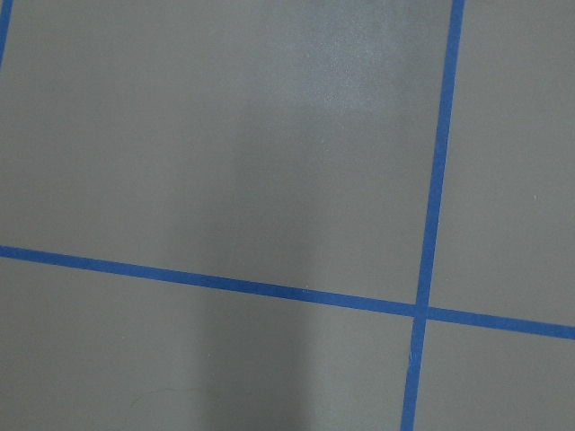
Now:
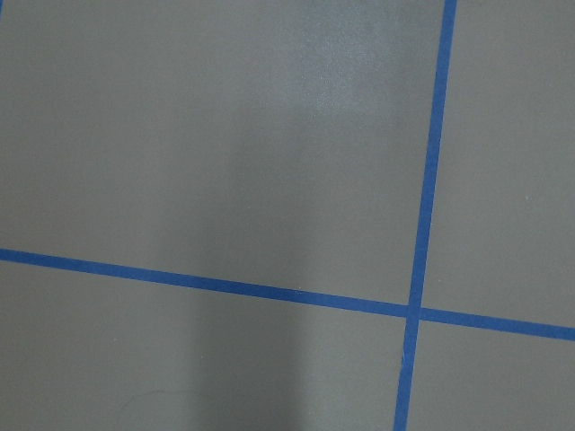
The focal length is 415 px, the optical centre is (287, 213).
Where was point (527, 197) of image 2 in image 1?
[535, 197]
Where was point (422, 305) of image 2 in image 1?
[429, 304]
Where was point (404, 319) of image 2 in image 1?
[412, 318]
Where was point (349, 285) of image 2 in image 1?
[357, 285]
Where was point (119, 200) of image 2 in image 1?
[127, 199]
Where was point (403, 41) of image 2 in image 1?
[411, 41]
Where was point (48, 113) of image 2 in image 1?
[57, 112]
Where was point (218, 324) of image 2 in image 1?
[225, 323]
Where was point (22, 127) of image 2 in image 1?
[31, 126]
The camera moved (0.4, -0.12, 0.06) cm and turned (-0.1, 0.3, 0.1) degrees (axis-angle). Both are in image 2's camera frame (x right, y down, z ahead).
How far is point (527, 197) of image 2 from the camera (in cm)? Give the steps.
In image 1: (535, 197)
Lens distortion: small
Corrected for the turn = (535, 197) rotated by (0.1, -0.3, -0.1) degrees = (532, 196)
Shift in x = 532 - 527 = 5 px, too small to triangulate
Estimated depth ≈ 33.8 cm
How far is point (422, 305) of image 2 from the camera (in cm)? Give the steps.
In image 1: (429, 304)
Lens distortion: small
Corrected for the turn = (429, 304) rotated by (0.1, -0.3, -0.1) degrees = (427, 303)
Shift in x = 427 - 422 = 5 px, too small to triangulate
Estimated depth ≈ 33.9 cm
